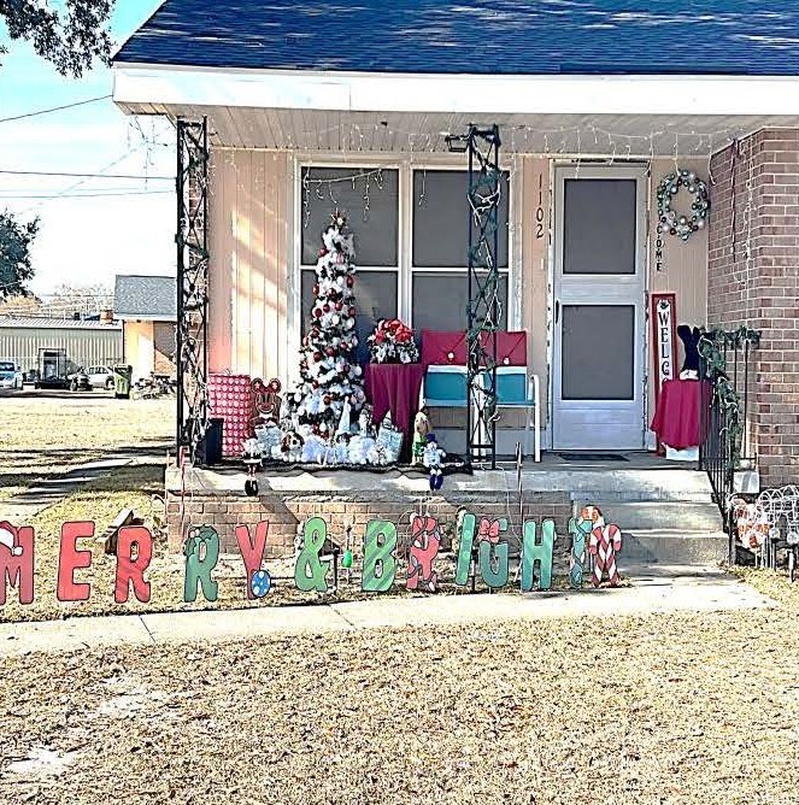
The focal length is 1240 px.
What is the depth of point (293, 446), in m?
9.598
